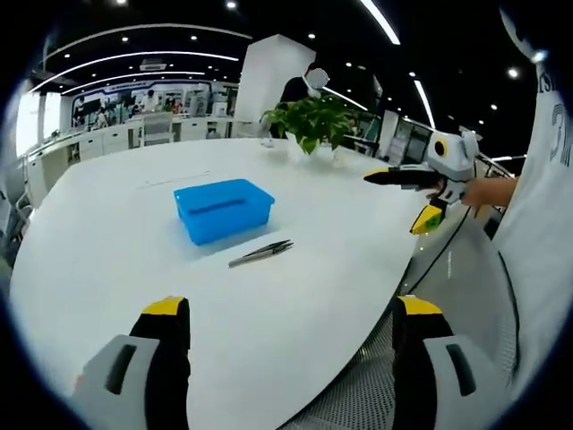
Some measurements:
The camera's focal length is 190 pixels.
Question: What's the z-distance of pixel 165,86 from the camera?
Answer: 3.274 metres

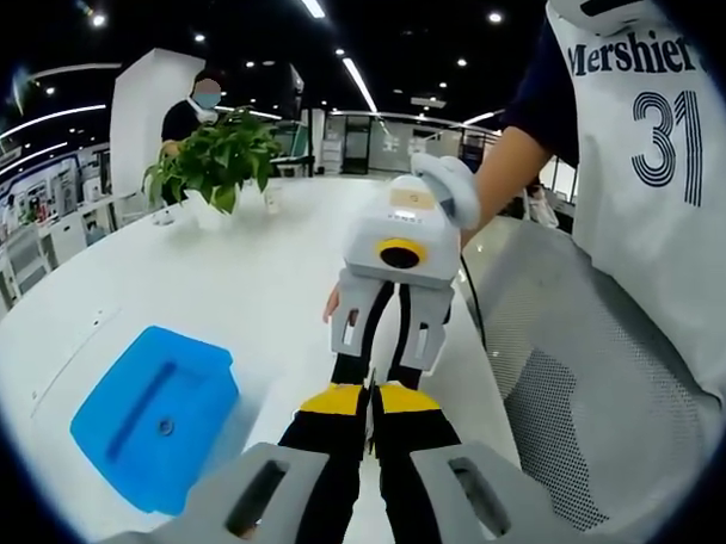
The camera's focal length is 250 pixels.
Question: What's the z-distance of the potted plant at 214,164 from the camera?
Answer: 0.486 metres

